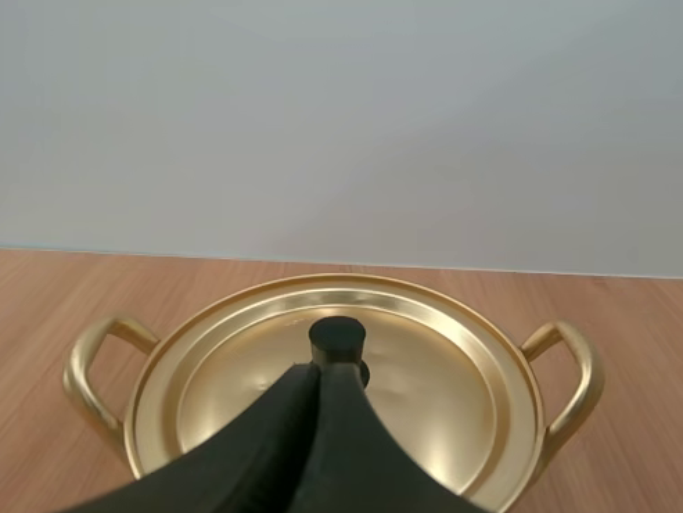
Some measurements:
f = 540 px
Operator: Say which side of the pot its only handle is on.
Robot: It has two handles, one on each side.
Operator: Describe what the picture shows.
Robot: A dark gripper reaches toward the black knob on the lid of a gold-coloured, two-handled pot on a wooden surface, with a plain pale background behind it.
Operator: Depth of the spot at (x=348, y=167) from the viewer? In millimetres, please. A rough figure will do.
Robot: 408 mm
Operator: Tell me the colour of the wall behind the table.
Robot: The wall is a pale bluish grey.
Operator: Report the depth value at the pot at (x=588, y=387). In millimetres, please. A rough figure will do.
Robot: 202 mm
